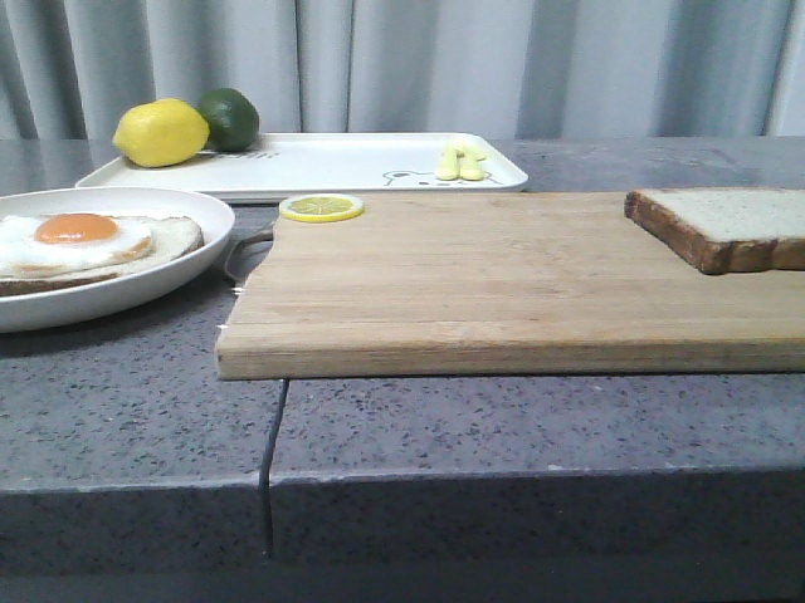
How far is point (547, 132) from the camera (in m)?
0.863
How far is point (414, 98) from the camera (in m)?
0.837
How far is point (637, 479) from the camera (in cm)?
21.1
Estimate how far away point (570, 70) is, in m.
0.850
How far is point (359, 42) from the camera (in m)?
0.754
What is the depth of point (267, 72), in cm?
75.2
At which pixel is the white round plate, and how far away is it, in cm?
(38, 308), 26.9 cm
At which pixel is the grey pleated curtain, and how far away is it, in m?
(681, 68), 0.869 m
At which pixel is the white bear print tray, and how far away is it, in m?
(439, 168), 0.567 m
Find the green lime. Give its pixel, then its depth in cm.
(234, 121), 65.1 cm
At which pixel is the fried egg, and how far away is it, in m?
(50, 243), 0.332 m
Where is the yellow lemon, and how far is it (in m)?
(159, 132), 0.586 m
